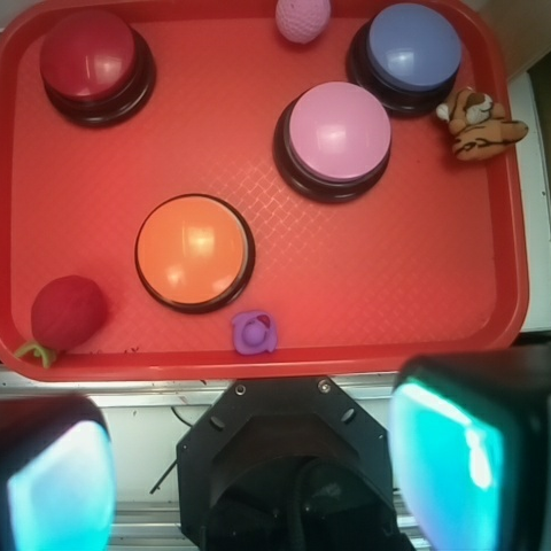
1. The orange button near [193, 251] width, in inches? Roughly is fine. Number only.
3
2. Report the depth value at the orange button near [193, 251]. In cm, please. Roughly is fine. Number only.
25
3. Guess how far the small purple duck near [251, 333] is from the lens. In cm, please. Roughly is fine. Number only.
27
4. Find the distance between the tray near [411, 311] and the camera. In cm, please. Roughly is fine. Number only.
29
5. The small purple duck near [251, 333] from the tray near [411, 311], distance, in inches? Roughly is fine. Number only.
5
